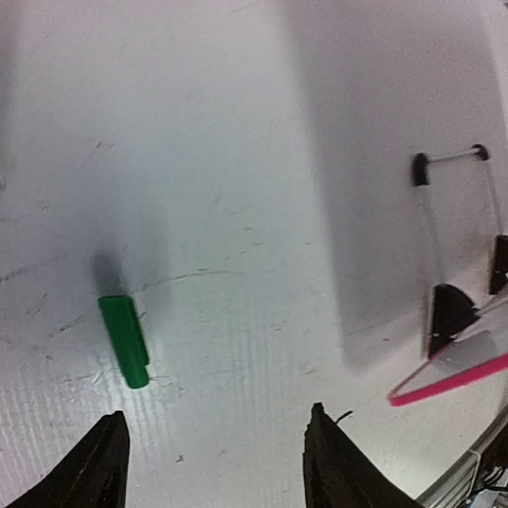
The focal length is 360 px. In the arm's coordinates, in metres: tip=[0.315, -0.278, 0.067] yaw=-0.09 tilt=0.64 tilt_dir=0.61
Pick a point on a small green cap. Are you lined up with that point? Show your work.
Small green cap: pixel (119, 312)
Going straight down, the gripper lands at: (150, 363)
Offset right in the image: about -0.013 m
Offset up in the image: about 0.024 m
Image right, in the arm's axes = (cos(yaw), sin(yaw)) = (cos(-0.09), sin(-0.09)) = (0.996, -0.090)
Image up, in the arm's axes = (-sin(yaw), cos(yaw)) = (0.090, 0.996)
Move = offset right * image right + offset up * image up = -0.013 * (0.996, -0.090) + 0.024 * (0.090, 0.996) = (-0.011, 0.025) m
New position = tip + move = (0.315, -0.278) + (-0.011, 0.025) = (0.304, -0.253) m
Distance to move = sqrt((-0.011)^2 + 0.025^2) = 0.027 m
Lined up (within 0.02 m)? 0.027 >= 0.02, so no
